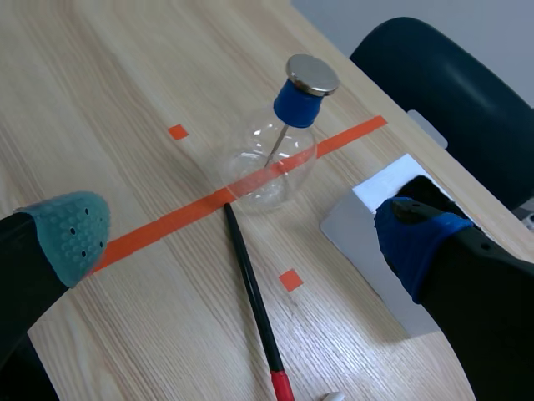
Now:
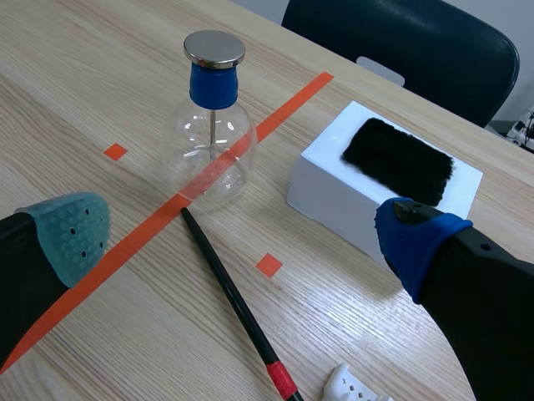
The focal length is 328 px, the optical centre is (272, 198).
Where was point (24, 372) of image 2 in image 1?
[53, 309]
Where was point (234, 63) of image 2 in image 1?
[325, 93]
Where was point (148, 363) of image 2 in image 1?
[163, 337]
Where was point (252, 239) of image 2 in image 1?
[281, 251]
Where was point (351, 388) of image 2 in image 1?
out of view
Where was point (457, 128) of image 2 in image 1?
[488, 205]
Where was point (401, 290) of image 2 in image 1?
[403, 339]
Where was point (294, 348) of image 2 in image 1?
[296, 364]
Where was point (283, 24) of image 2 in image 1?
[352, 58]
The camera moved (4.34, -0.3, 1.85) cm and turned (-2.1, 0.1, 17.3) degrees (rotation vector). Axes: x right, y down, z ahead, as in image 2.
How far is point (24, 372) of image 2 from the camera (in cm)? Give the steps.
In image 1: (53, 309)
Lens distortion: small
Without the rotation = (53, 309) rotated by (2.1, -0.1, -17.3) degrees = (96, 355)
Shift in x = 96 − 24 = 72 px
Pixels from centre = 96 − 272 = -176 px
Depth = (focal length × move right − pixels from centre × move ahead) / shift = (328 × 4.34 − (-176) × 1.85) / 72 = (1423.52 − (-325.6)) / 72 = 1749.12 / 72 = 24.3 cm
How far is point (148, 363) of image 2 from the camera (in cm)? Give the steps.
In image 1: (163, 337)
Lens distortion: small
Without the rotation = (163, 337) rotated by (2.1, -0.1, -17.3) degrees = (208, 349)
Shift in x = 208 − 148 = 60 px
Pixels from centre = 208 − 272 = -64 px
Depth = (focal length × move right − pixels from centre × move ahead) / shift = (328 × 4.34 − (-64) × 1.85) / 60 = (1423.52 − (-118.4)) / 60 = 1541.92 / 60 = 25.7 cm
